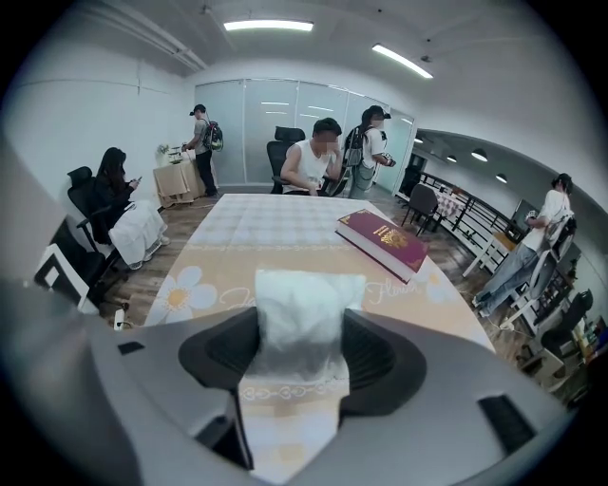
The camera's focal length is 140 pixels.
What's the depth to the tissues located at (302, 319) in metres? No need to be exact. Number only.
0.08
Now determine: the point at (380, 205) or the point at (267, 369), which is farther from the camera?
point at (380, 205)
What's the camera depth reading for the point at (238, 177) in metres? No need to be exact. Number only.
3.03
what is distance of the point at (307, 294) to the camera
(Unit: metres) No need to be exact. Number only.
0.09
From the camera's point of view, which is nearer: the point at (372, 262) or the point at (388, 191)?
point at (372, 262)
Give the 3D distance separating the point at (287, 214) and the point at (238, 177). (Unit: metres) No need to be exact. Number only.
3.18
